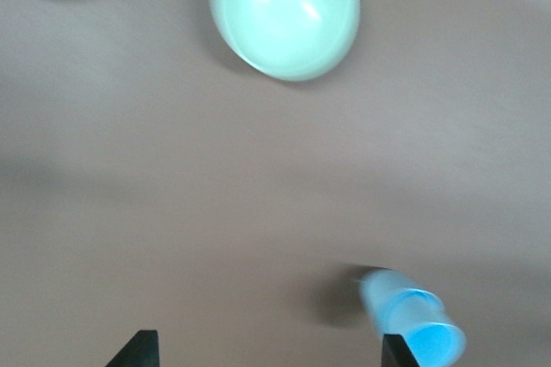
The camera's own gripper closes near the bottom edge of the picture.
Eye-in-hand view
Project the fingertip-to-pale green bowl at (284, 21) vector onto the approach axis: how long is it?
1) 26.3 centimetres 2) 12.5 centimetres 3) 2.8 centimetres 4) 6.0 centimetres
1)
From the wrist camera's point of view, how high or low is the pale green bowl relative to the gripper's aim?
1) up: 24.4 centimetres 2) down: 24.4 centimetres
1)
